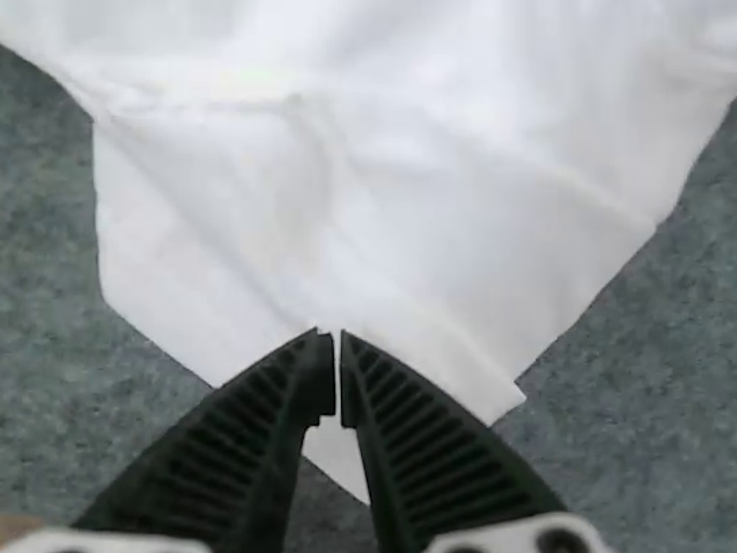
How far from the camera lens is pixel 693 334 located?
187 mm

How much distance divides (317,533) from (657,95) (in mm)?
150

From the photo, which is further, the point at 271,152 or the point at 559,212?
the point at 559,212

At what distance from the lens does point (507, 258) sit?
0.164 m

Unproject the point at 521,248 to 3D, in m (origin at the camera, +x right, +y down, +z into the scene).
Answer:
(0.041, -0.008, 0.164)

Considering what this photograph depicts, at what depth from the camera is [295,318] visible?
15.3cm

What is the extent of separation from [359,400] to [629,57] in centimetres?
11.1

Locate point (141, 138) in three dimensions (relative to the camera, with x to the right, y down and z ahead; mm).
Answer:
(-50, -30, 136)

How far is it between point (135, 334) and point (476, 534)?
101 millimetres

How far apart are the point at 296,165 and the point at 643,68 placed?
92 millimetres

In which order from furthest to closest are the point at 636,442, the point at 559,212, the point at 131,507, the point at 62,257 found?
1. the point at 636,442
2. the point at 559,212
3. the point at 62,257
4. the point at 131,507

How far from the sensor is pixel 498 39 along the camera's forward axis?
14.8cm

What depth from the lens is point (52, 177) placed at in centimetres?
13.7

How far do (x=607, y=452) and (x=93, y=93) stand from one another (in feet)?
0.565

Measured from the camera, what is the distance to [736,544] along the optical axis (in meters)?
0.213

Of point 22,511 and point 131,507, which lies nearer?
point 131,507

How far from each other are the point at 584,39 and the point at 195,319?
0.118 metres

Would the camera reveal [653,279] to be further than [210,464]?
Yes

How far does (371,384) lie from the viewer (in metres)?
0.115

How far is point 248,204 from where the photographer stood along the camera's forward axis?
0.472 feet

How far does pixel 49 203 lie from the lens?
0.452 ft

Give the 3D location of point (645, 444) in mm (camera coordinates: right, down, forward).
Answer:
(87, 52, 193)

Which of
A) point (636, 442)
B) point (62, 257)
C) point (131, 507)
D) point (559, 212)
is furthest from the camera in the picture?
point (636, 442)
